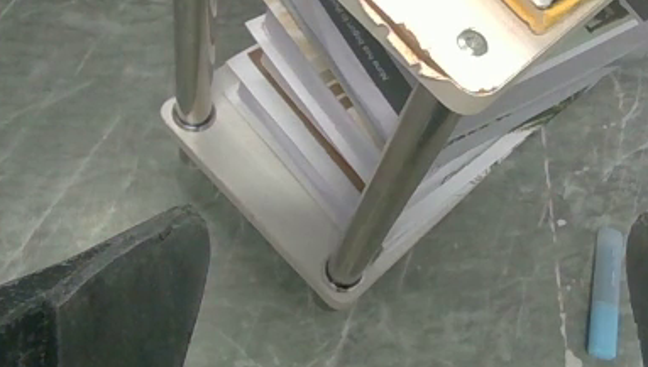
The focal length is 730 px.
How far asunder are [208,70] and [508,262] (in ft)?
0.975

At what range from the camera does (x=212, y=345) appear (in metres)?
0.555

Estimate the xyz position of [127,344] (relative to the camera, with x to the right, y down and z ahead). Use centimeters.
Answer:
(-2.9, 2.4, 11.9)

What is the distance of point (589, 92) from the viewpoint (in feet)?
2.307

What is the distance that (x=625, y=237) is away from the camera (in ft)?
2.085

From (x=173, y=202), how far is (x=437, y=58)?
375 millimetres

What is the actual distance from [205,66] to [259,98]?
55 mm

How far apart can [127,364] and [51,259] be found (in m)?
0.476

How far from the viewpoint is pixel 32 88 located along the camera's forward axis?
24.38 inches

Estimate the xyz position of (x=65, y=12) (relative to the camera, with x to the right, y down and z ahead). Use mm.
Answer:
(-215, -146, 651)

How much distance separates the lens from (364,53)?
0.406 meters

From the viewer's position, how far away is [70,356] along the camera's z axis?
102 millimetres

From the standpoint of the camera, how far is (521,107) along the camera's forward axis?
0.477 metres

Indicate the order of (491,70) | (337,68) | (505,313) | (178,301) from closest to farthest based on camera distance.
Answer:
(178,301) < (491,70) < (337,68) < (505,313)

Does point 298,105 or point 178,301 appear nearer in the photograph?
point 178,301

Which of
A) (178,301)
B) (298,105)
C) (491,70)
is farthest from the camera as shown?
(298,105)

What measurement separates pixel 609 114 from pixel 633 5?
0.250 meters

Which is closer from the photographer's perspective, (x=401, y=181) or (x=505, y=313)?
(x=401, y=181)

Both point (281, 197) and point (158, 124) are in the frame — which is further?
point (158, 124)

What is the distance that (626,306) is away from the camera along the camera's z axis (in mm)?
613

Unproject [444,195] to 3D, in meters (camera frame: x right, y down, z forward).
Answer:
(0.091, 0.009, 0.541)

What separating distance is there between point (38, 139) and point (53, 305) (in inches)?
21.17

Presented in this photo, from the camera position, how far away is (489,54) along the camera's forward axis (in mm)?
265
